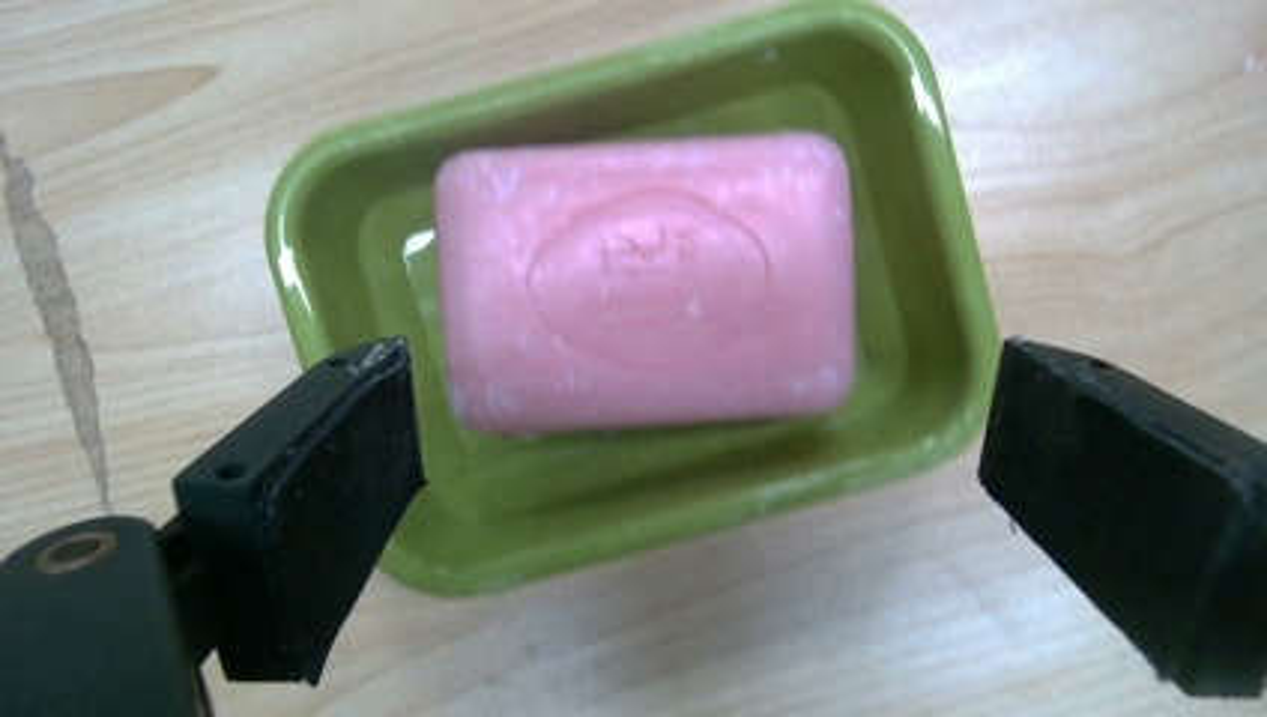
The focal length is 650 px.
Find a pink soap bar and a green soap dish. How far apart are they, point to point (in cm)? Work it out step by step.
Pink soap bar: pixel (646, 279), depth: about 11.1 cm
Green soap dish: pixel (942, 225), depth: about 12.1 cm
Gap across the image: about 5.7 cm
Depth gap = 12.1 - 11.1 = 1.0 cm
Total distance = sqrt(gap across the image^2 + depth gap^2) = sqrt(5.7^2 + 1.0^2) = 5.8 cm
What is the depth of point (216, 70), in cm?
15.4
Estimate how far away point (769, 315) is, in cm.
11.2
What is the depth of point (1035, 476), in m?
0.084
